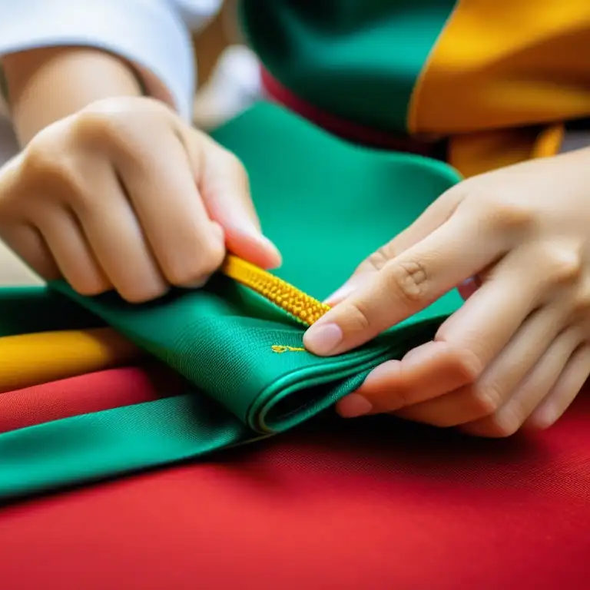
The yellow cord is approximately 0.9 cm in width.
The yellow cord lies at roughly 39.6 cm from the camera.
